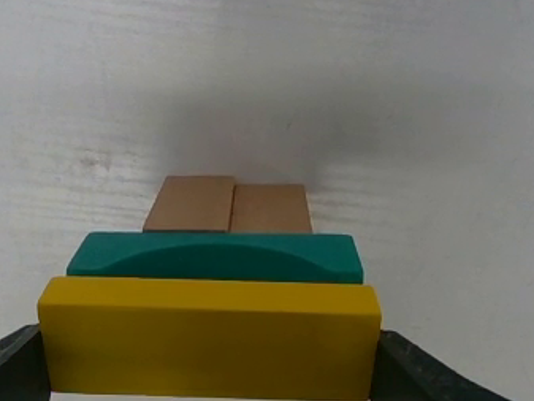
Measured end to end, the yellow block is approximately 7.3 cm.
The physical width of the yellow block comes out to 2.6 cm.
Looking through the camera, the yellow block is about 13.7 cm away.
